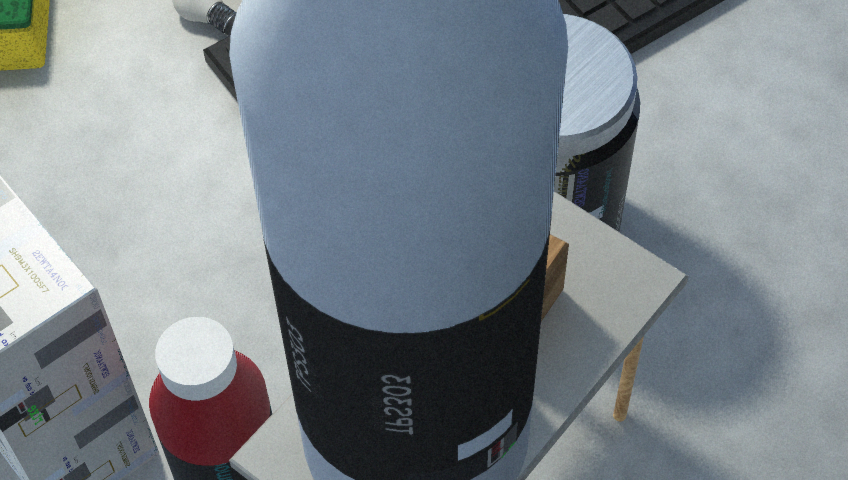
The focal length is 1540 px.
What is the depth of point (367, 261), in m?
0.410
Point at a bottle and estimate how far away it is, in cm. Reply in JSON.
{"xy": [205, 400], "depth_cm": 60.0}
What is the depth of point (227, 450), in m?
0.618
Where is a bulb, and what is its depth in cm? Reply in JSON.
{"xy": [207, 13], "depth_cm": 83.8}
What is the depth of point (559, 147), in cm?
66.1
